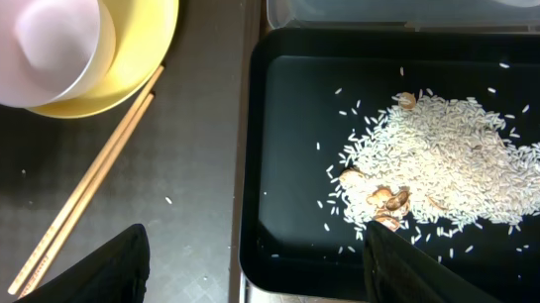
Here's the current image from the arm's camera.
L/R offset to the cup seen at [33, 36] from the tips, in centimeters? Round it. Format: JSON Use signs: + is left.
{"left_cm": 19}
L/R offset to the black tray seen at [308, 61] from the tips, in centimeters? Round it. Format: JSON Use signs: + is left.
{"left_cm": -5}
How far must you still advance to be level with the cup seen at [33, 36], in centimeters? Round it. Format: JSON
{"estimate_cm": 22}
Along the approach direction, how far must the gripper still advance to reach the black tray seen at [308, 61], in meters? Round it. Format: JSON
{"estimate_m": 0.19}
